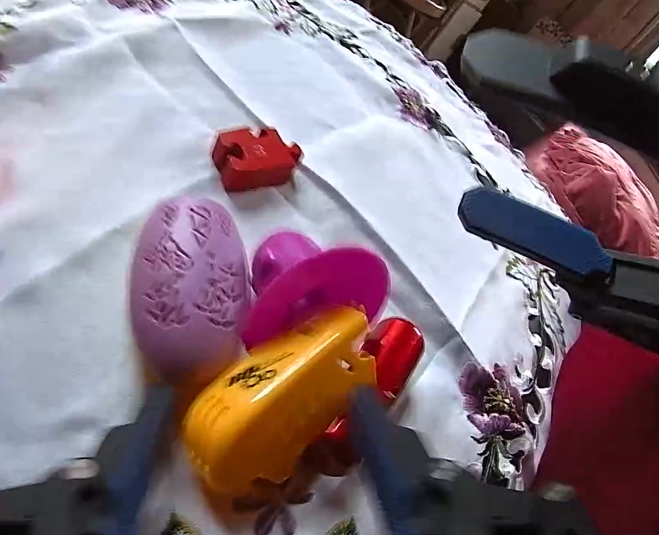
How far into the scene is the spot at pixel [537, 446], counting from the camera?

20.5 centimetres

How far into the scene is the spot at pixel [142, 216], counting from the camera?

15.6 centimetres

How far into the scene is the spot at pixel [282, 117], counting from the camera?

24.6 centimetres

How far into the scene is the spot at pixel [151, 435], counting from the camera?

8.4 centimetres

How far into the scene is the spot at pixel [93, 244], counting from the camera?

13.7 centimetres

